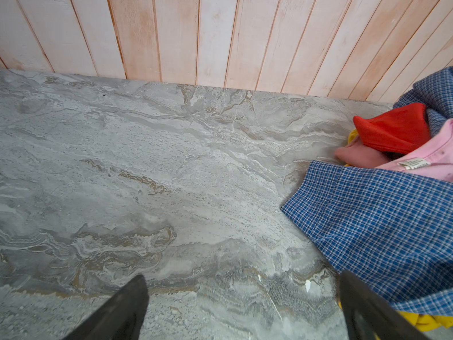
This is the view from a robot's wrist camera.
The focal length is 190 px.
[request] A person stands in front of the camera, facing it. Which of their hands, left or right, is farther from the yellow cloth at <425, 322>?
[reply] right
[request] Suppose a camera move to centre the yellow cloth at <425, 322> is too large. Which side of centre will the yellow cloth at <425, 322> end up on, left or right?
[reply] left
